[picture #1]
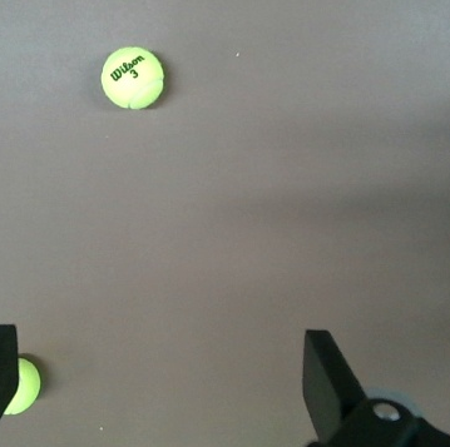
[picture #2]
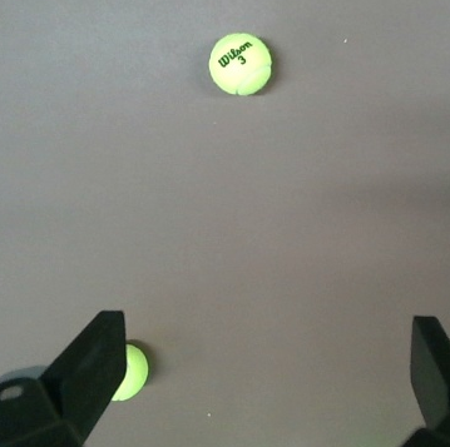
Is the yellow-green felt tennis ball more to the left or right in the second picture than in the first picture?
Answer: Right.
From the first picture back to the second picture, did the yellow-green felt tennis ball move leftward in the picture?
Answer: No.
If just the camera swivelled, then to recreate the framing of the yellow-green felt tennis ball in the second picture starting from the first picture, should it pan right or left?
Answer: Left.
